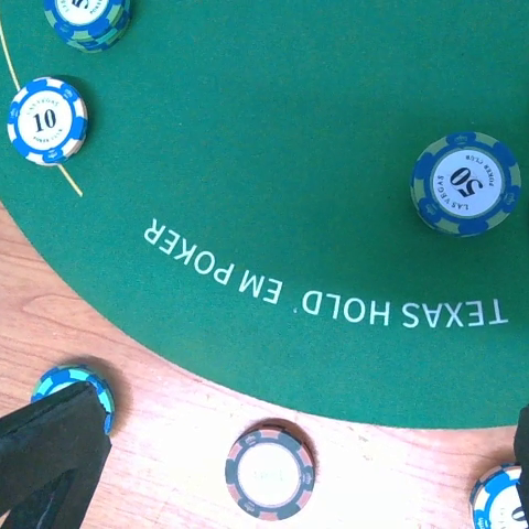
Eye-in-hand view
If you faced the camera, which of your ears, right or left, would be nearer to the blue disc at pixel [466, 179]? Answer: left
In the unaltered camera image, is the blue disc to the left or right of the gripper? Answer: right
